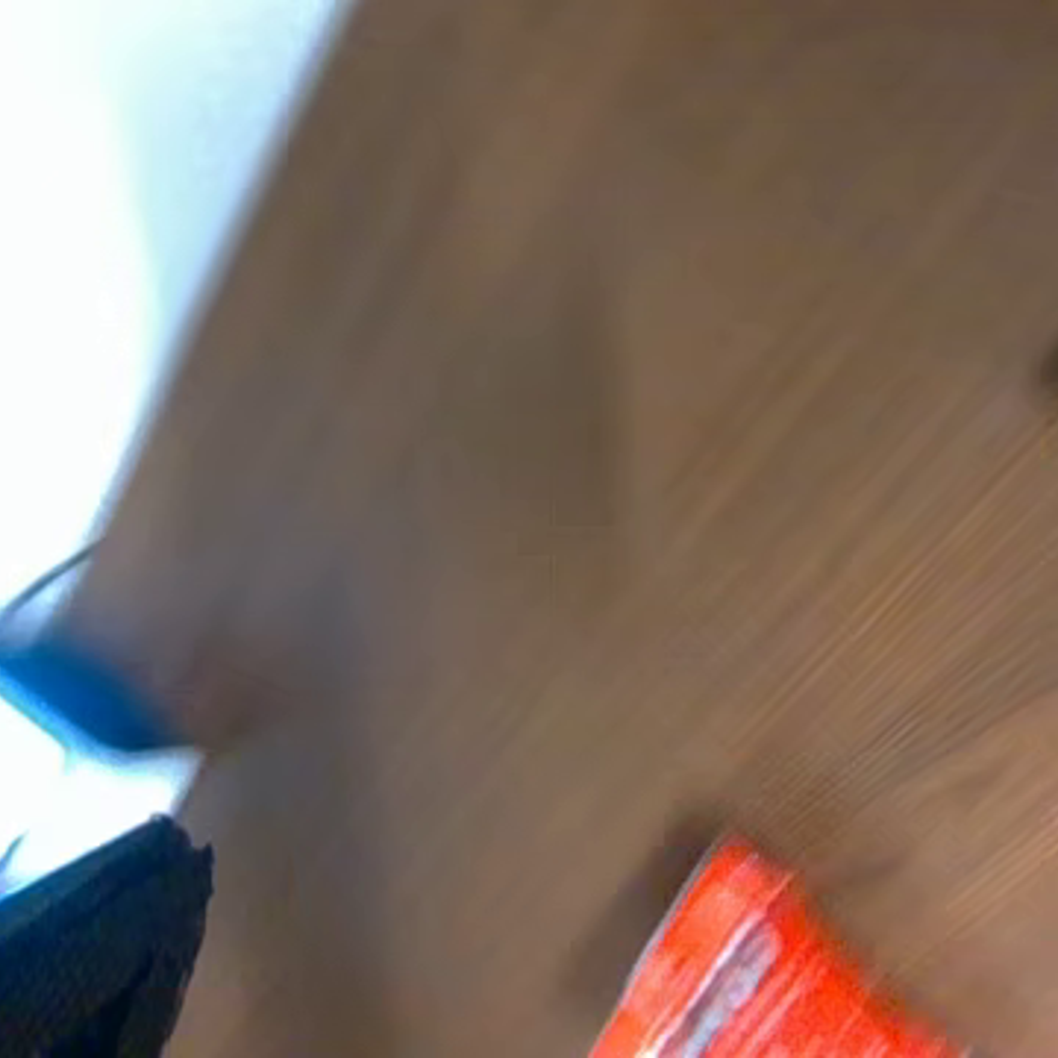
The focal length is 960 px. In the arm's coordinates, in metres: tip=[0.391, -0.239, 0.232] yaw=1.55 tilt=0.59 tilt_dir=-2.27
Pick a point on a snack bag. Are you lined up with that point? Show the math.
Snack bag: pixel (745, 985)
Spot straight below the gripper: (1005, 591)
Gap right in the image: about -0.075 m
Gap up in the image: about -0.138 m
Image right, in the arm's axes = (cos(yaw), sin(yaw)) = (cos(1.55), sin(1.55)) = (0.021, 1.000)
Image up, in the arm's axes = (-sin(yaw), cos(yaw)) = (-1.000, 0.021)
Move = gap right * image right + gap up * image up = -0.075 * (0.021, 1.000) + (-0.138) * (-1.000, 0.021) = (0.136, -0.078) m
Target = tip + move = (0.391, -0.239) + (0.136, -0.078) = (0.527, -0.317) m
Distance to move = sqrt(0.136^2 + (-0.078)^2) = 0.157 m
Lined up (within 0.02 m)? 0.157 >= 0.02, so no
